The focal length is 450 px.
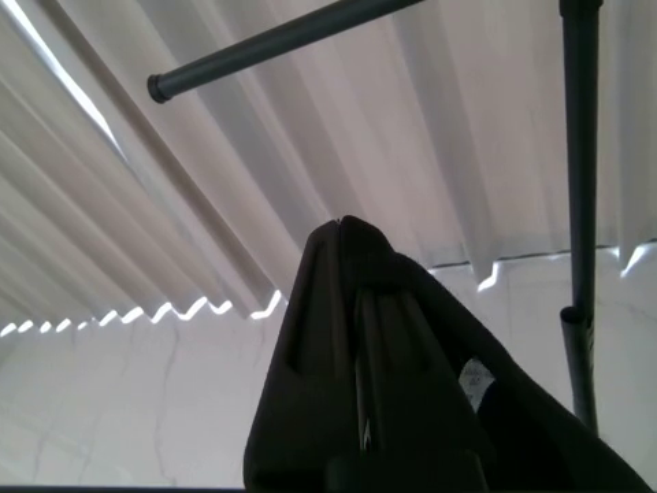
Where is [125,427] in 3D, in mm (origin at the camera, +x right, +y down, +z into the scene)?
(-747, 665, 1575)

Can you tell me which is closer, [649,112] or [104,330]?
[649,112]

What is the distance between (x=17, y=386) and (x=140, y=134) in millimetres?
1504

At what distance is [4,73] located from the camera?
111.1 cm

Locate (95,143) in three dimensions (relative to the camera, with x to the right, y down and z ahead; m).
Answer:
(-0.684, -0.302, 1.256)

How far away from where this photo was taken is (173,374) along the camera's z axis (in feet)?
5.414

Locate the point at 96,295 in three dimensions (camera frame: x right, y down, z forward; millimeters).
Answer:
(-1031, 216, 1904)

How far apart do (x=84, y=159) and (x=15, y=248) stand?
2.344 feet

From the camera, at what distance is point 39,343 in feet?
6.756

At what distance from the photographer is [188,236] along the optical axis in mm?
1480

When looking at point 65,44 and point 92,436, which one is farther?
point 92,436

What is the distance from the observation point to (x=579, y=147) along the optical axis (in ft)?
1.204

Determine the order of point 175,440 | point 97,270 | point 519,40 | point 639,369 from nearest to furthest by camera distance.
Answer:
point 519,40 → point 639,369 → point 175,440 → point 97,270

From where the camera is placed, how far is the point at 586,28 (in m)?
0.300

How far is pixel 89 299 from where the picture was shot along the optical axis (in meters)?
1.932

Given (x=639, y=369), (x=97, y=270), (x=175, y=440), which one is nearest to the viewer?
(x=639, y=369)

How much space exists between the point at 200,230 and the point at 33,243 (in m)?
0.788

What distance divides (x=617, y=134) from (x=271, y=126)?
2.623 ft

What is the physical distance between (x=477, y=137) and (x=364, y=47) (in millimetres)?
356

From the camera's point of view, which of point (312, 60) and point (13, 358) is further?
point (13, 358)

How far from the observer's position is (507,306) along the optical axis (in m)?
1.345

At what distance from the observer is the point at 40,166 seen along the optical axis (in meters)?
1.358

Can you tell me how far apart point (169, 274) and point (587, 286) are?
1525mm
